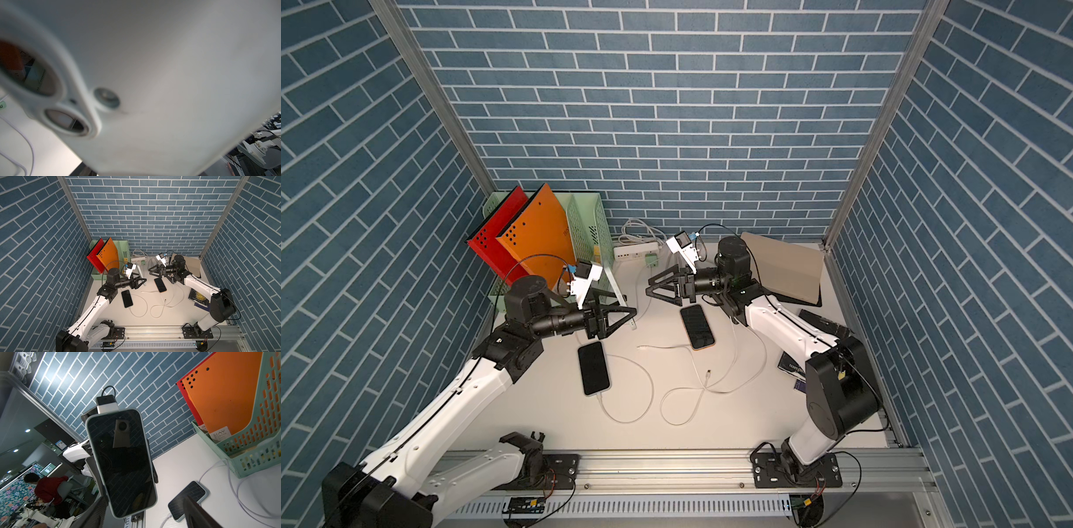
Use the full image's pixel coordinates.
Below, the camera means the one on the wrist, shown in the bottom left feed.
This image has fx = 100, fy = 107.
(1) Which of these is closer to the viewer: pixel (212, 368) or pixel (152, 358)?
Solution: pixel (212, 368)
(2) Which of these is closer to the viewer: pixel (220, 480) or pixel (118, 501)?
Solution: pixel (118, 501)
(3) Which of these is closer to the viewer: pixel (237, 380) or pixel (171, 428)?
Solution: pixel (237, 380)
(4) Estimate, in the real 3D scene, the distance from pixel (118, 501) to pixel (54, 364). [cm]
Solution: ~75.6 centimetres
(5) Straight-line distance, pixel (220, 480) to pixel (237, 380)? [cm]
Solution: ~30.6 centimetres
